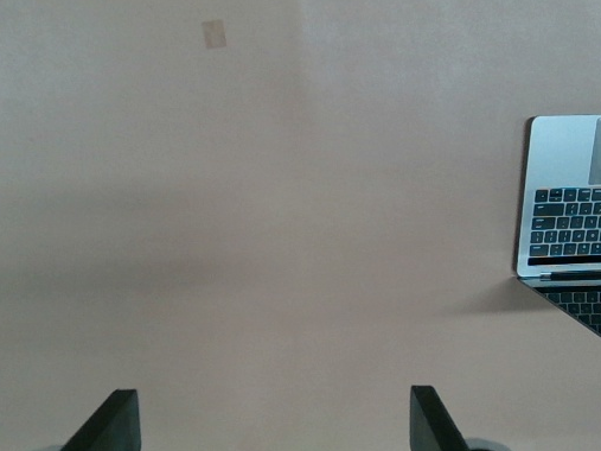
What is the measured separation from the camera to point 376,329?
0.624 metres

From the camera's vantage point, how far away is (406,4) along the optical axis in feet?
1.704

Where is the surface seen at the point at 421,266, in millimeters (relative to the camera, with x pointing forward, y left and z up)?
(603, -159, -54)

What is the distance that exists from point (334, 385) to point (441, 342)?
0.160 m

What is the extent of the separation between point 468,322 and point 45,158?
58.2 centimetres

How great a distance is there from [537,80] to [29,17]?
1.946 ft

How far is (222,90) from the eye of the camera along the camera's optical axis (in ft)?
1.764

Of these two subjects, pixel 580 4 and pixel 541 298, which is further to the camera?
pixel 541 298

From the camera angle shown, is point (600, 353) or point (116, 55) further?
point (600, 353)

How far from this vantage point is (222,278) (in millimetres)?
598

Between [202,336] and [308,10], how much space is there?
0.429 metres

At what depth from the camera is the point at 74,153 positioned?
55.0 centimetres

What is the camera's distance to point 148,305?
604 millimetres

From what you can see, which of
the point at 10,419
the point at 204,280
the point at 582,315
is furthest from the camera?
the point at 10,419

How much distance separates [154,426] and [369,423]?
12.06 inches

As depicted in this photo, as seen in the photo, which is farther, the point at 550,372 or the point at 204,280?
the point at 550,372

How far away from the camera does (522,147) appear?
0.567 meters

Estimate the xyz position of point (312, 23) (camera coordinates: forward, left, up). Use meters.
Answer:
(0.522, -0.014, 0.231)

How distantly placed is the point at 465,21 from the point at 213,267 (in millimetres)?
425

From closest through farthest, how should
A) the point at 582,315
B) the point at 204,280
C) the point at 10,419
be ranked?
the point at 582,315 → the point at 204,280 → the point at 10,419

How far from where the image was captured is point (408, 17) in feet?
1.717

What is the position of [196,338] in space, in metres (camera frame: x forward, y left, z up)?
(0.619, 0.140, -0.152)

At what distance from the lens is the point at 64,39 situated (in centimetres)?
51.7
